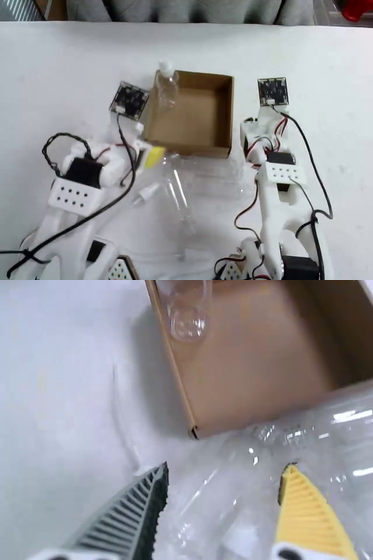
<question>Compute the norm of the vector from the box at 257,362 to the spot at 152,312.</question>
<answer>111 millimetres</answer>
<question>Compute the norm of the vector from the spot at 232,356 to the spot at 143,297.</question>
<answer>106 millimetres</answer>
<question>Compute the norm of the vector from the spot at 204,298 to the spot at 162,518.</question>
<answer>203 millimetres</answer>
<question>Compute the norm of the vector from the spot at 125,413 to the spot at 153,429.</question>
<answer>30 millimetres</answer>
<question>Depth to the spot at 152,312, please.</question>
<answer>255 millimetres</answer>
